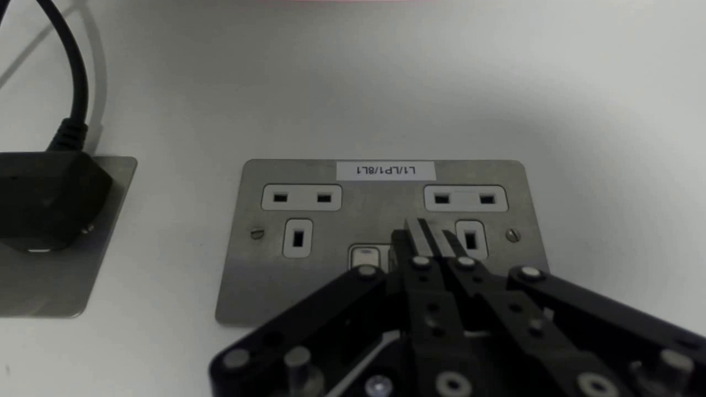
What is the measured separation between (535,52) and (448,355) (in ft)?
0.73

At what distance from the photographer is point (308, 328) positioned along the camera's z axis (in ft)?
0.31

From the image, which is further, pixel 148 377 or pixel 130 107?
pixel 130 107

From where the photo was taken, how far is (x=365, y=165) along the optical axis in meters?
0.20

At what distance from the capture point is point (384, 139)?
8.19 inches

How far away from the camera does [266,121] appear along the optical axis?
0.22 m

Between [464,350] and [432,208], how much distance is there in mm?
109

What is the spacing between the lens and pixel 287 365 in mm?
84

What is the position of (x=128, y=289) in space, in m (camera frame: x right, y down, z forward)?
(-0.099, 0.042, 0.172)

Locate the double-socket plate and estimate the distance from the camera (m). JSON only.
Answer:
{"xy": [380, 212], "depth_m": 0.185}

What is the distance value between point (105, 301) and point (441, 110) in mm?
195

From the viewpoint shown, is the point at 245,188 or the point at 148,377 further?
the point at 245,188

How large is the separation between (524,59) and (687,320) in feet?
0.52

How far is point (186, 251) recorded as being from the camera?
0.18 meters

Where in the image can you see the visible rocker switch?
[365, 257]

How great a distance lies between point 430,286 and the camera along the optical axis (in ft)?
0.36

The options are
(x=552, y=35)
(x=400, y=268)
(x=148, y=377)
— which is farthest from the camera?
(x=552, y=35)

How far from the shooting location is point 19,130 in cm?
22.0

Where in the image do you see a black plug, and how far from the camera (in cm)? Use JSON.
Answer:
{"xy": [49, 201], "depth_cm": 16.6}

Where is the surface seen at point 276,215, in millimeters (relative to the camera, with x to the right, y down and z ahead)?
(-35, 9, 186)
